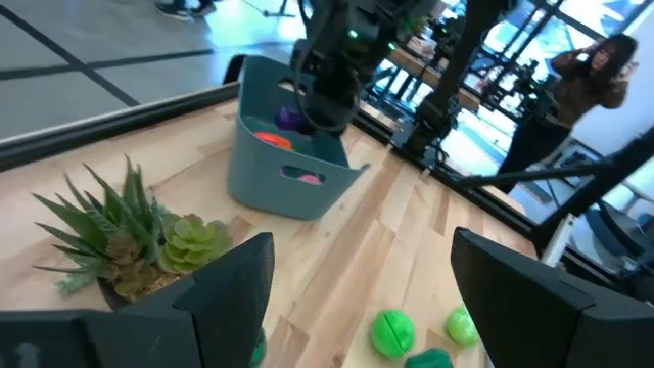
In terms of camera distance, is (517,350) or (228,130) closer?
(517,350)

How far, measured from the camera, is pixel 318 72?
0.460 m

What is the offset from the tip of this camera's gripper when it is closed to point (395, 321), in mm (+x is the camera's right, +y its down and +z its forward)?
(64, 131, 260)

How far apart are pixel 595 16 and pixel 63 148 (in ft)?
12.578

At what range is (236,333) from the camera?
0.249 feet

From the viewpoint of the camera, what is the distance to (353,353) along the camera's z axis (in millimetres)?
366

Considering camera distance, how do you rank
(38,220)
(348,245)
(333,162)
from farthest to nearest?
(333,162) > (348,245) > (38,220)

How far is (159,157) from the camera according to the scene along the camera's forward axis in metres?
0.453

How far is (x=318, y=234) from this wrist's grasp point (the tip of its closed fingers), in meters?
0.377

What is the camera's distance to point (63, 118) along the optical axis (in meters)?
1.564

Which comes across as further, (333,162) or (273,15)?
(273,15)

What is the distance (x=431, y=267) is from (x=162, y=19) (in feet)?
10.916

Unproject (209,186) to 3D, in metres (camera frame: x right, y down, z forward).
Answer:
(-0.165, -0.002, 0.454)

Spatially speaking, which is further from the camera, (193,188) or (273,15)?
(273,15)

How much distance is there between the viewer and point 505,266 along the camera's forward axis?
0.252ft

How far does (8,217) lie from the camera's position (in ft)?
1.012

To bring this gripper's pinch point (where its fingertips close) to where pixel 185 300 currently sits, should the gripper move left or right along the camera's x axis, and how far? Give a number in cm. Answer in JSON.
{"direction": "left", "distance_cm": 3.8}

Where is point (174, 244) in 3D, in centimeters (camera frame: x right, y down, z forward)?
(-13.1, 4.8, 27.7)

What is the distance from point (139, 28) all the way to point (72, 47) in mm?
717

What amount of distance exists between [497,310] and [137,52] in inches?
111.30

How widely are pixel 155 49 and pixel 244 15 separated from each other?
1892mm

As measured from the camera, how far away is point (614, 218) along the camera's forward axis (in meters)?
2.533

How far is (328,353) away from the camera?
0.353 meters

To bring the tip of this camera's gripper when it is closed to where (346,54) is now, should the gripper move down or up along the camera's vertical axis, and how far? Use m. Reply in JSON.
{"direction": "up", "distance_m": 0.189}

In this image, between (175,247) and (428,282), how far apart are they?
0.381 metres

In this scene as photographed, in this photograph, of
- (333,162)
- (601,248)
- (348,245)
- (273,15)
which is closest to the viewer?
(348,245)

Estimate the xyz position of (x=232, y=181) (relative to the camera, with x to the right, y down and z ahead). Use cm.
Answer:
(-13.1, -0.8, 44.2)
